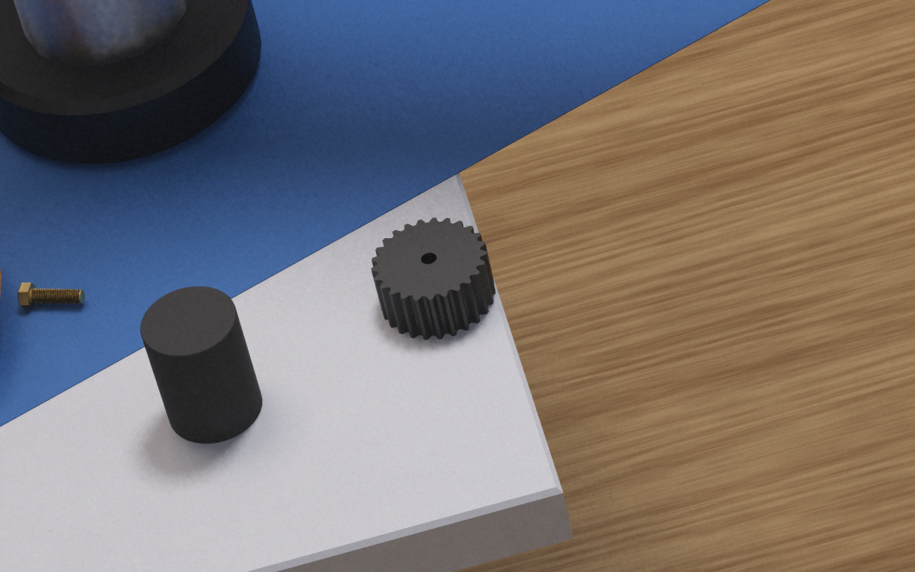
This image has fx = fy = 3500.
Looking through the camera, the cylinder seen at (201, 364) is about 4 feet away.
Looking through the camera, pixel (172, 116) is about 5 feet away.
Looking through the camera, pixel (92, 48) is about 5 feet away.
